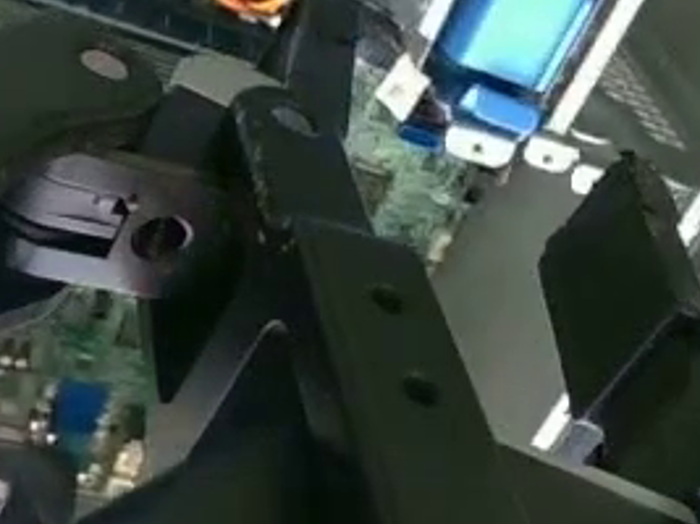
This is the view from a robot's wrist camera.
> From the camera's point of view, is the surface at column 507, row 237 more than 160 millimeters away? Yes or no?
yes
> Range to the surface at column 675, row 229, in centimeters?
The camera is separated from the surface at column 675, row 229 by 13.6 centimeters.
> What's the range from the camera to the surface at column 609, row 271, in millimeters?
Along the camera's viewing axis, the surface at column 609, row 271 is 134 millimeters out.
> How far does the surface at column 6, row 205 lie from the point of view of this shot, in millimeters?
The distance between the lens and the surface at column 6, row 205 is 98 millimeters.
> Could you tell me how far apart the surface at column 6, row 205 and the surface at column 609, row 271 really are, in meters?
The Euclidean distance from the surface at column 6, row 205 to the surface at column 609, row 271 measures 0.075 meters.
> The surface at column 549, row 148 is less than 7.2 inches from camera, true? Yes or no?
no
